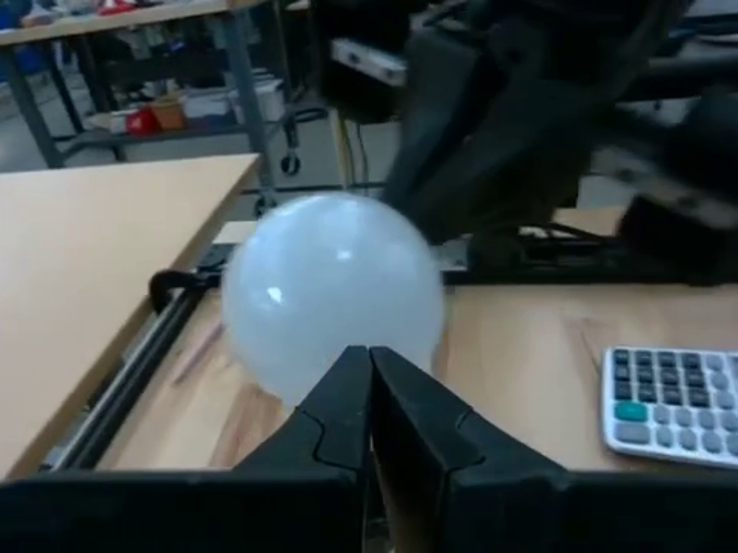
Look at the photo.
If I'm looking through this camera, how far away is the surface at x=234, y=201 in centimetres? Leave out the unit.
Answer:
88.9
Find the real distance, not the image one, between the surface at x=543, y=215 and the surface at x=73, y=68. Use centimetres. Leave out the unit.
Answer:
342.4
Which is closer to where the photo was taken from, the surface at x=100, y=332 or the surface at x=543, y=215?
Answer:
surface at x=543, y=215
